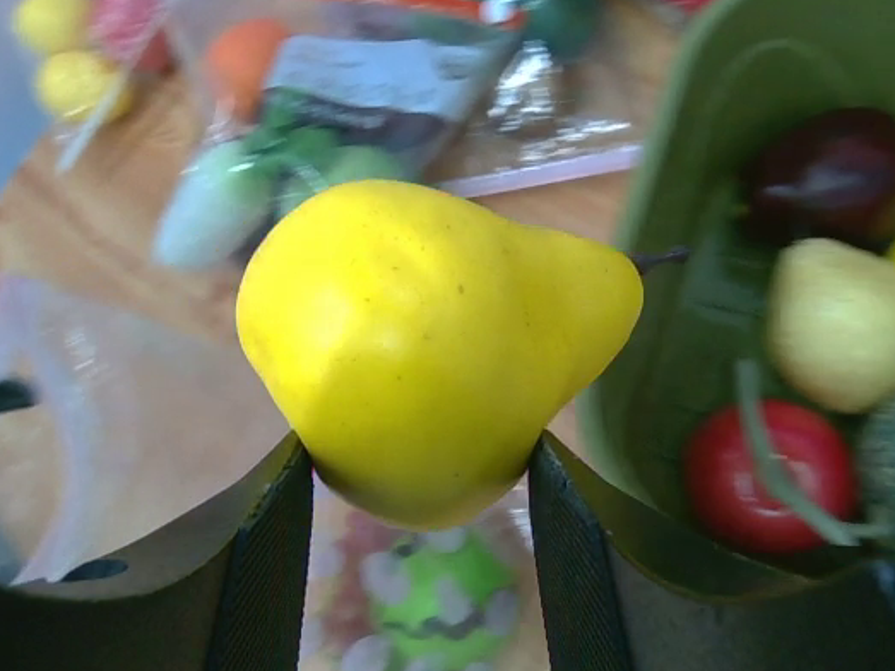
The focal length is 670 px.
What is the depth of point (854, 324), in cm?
30.6
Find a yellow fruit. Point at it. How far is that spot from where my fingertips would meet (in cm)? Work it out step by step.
Where the fingertips would meet: at (425, 449), depth ≈ 14.9 cm
Yellow fruit: at (421, 327), depth ≈ 11.0 cm
Forward = object depth - fingertip depth = 11.0 - 14.9 = -3.9 cm
Right of the fingertips ≈ 0.0 cm
Down from the fingertips ≈ -2.5 cm
Straight-line distance = √(forward² + right² + down²) = √((-3.9)² + 0.0² + (-2.5)²) = 4.6 cm
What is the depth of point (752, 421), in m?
0.310
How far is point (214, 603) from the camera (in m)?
0.073
